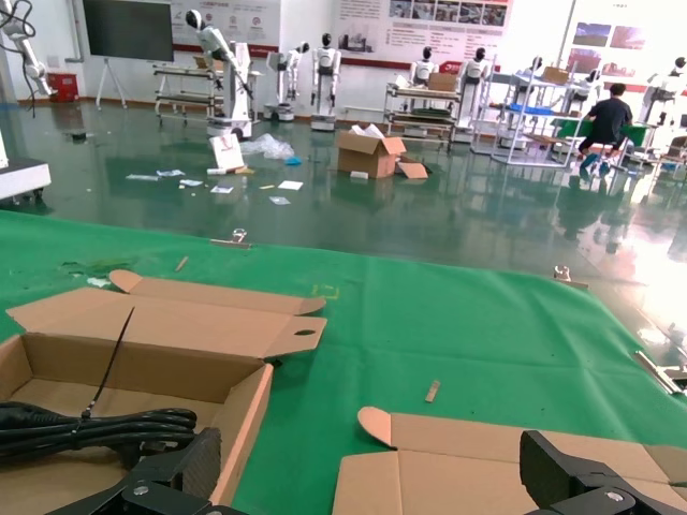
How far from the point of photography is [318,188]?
373.3 centimetres

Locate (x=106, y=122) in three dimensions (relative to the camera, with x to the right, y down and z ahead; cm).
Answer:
(-290.4, -167.3, 506.3)

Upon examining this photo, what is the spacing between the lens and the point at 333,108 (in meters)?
5.537

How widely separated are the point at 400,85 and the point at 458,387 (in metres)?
5.286

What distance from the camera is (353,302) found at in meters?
0.603

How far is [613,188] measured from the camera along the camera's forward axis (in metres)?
4.393

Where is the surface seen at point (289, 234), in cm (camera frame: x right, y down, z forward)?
(-37.9, -17.4, 283.1)

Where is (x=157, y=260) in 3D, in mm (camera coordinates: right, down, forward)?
(-299, 0, 666)

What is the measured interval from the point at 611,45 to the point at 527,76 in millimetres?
1065

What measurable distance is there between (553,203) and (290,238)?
264.8 cm

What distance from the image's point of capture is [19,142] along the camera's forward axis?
4.073 meters

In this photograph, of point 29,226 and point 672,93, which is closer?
point 29,226

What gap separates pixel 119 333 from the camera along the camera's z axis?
41.1 cm

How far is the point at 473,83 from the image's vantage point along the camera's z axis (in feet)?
16.505

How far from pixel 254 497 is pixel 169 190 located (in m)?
3.419

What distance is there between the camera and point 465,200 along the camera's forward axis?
3.854 m

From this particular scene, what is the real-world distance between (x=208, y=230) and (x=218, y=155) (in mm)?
1171

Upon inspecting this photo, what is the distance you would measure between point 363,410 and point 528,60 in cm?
576.7

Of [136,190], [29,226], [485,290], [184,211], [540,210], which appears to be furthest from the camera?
[540,210]

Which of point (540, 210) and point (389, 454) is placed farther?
point (540, 210)

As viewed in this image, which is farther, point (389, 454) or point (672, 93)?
point (672, 93)

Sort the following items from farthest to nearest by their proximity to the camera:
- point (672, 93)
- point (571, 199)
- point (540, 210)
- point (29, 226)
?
point (672, 93) > point (571, 199) > point (540, 210) > point (29, 226)

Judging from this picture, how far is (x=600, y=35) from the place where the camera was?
4.768m
